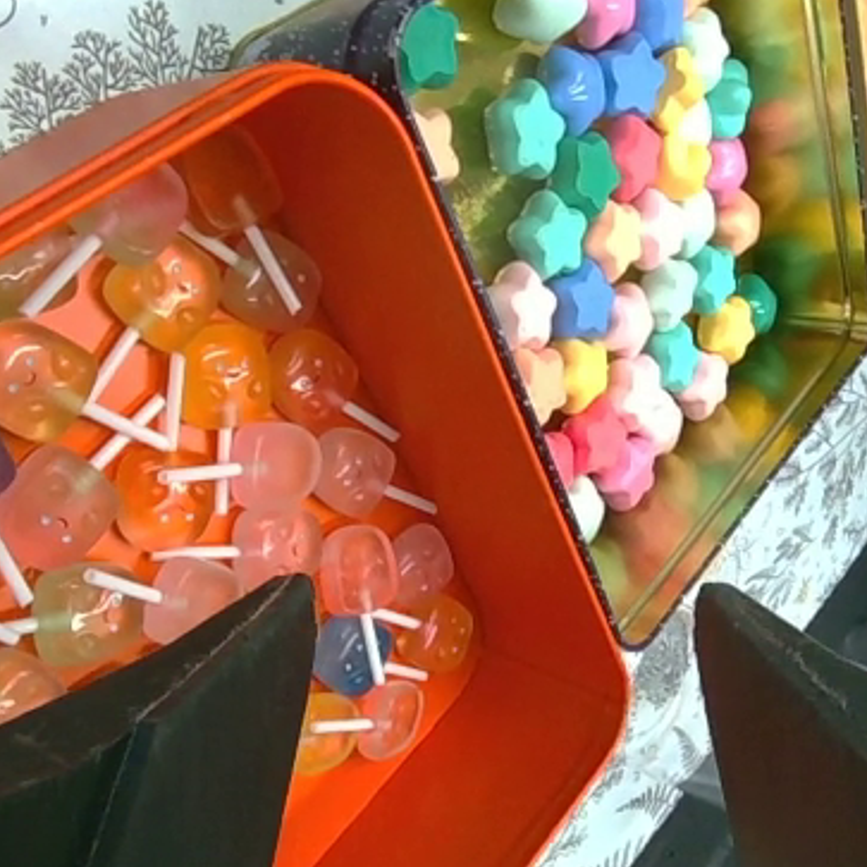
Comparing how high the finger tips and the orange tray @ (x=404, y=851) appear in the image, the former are higher.
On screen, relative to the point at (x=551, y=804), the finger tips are higher.
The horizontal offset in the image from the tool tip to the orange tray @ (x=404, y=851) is 27 millimetres to the left.
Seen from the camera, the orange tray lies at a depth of 245 millimetres.
